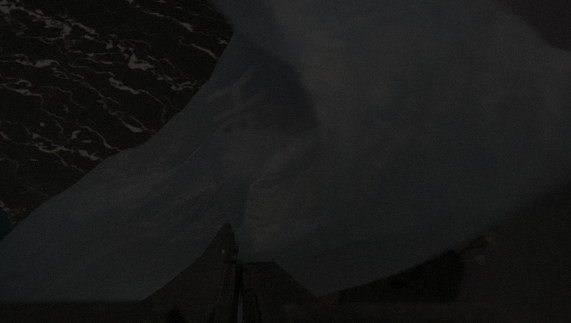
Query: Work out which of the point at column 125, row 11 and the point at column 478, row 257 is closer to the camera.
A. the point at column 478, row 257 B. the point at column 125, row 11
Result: A
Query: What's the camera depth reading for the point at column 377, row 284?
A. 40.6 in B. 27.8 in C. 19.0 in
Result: C
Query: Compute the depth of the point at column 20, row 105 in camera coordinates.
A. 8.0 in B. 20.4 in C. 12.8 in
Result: B
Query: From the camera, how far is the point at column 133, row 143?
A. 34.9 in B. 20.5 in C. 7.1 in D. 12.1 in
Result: B
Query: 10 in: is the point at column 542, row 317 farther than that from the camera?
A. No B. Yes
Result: B
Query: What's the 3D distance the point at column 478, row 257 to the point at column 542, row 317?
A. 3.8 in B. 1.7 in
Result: A
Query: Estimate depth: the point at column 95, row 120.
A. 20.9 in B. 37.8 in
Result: A
